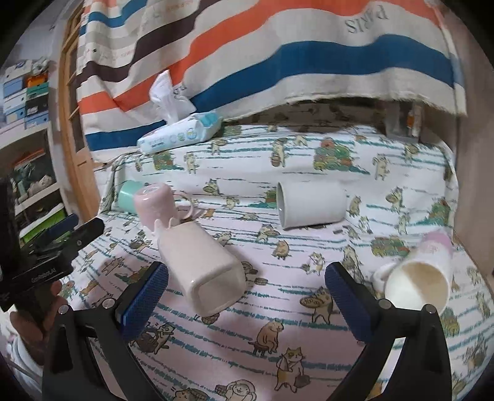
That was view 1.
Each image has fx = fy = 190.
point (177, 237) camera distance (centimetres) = 21
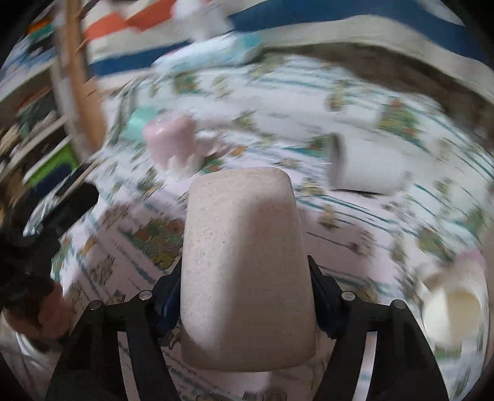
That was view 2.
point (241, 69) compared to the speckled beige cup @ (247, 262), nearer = speckled beige cup @ (247, 262)
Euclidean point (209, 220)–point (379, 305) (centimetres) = 10
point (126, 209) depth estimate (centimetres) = 24
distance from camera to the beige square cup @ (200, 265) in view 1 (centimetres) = 17
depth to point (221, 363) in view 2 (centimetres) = 6
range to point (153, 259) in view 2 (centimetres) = 19
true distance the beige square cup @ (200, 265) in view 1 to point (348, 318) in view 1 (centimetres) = 14
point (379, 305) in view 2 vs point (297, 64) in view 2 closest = point (379, 305) in view 2
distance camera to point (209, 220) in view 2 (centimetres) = 9
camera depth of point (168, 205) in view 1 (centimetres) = 33
